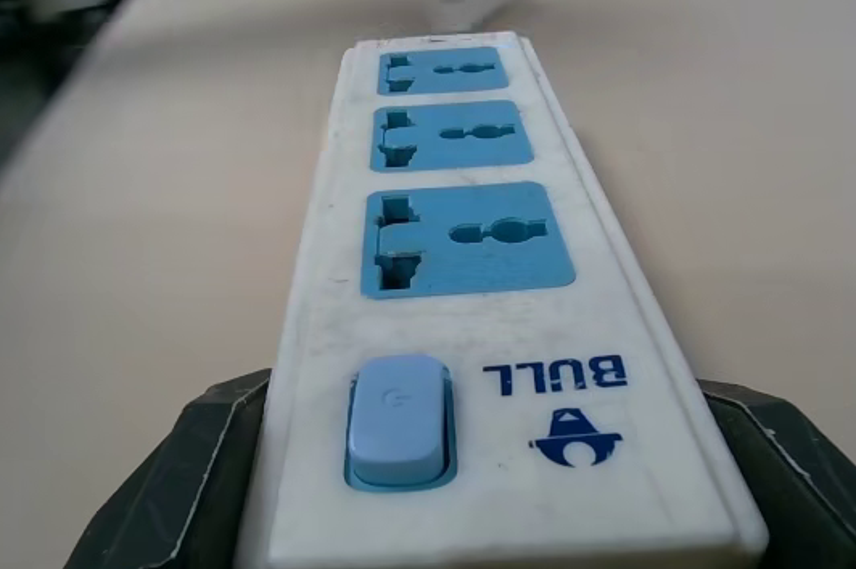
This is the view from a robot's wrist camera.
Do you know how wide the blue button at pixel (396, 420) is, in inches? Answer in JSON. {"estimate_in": 0.4}
